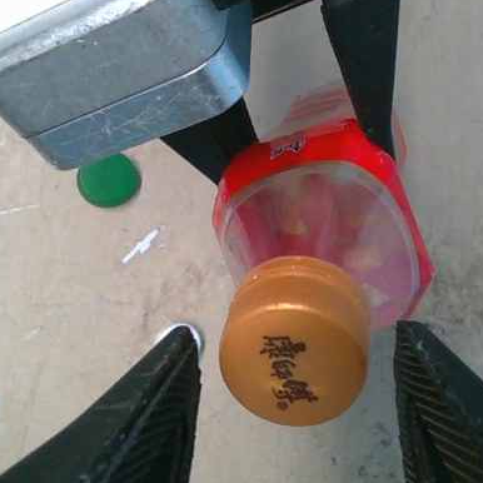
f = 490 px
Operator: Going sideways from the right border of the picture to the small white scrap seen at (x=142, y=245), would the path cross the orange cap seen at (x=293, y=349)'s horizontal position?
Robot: yes
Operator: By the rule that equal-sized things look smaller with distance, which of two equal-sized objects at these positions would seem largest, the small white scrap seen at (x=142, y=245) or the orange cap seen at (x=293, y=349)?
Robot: the orange cap
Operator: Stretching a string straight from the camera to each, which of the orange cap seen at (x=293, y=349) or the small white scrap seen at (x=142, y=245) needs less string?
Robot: the orange cap
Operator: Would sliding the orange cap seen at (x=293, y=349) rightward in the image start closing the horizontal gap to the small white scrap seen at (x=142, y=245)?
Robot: no
